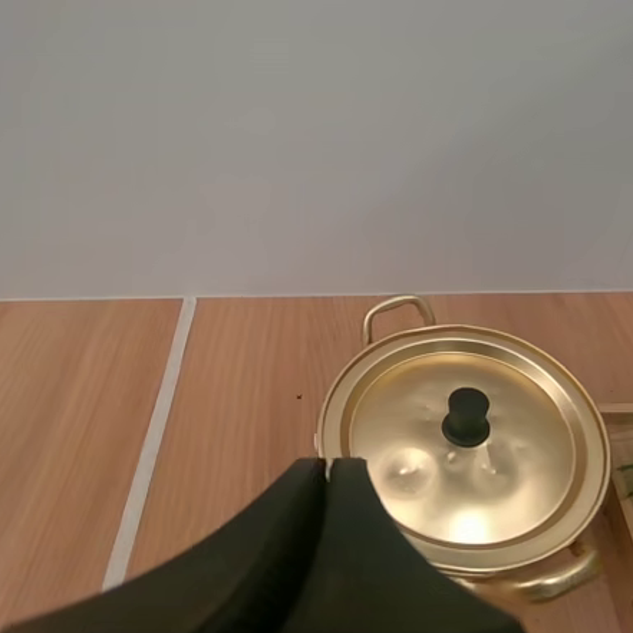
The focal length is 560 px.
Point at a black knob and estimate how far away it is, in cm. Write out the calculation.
Pixel: (465, 416)
Edge pixels: (461, 448), (475, 390)
Size in the image = sqrt((475 - 461)^2 + (448 - 390)^2) = 60 px
Real size ≈ 3.4 cm
Depth = focal length * real size / size in the image = 560 * 3.4 / 60 = 31.7 cm
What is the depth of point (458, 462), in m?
0.31
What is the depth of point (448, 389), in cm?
35.0
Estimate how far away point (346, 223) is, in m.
0.46
